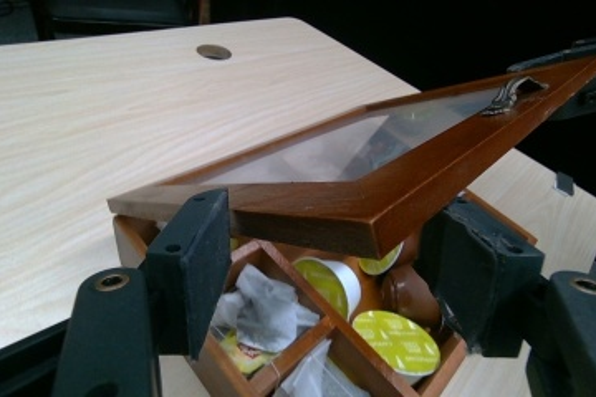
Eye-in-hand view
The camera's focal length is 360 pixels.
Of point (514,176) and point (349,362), point (349,362) is higher.
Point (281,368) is 0.049 meters above the table.
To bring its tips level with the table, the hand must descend 0.149 meters.
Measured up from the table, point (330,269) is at 0.051 meters.
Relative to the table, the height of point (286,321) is 0.051 meters.
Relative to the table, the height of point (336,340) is 0.043 meters.
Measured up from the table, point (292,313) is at 0.052 meters.
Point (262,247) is 0.051 meters above the table.
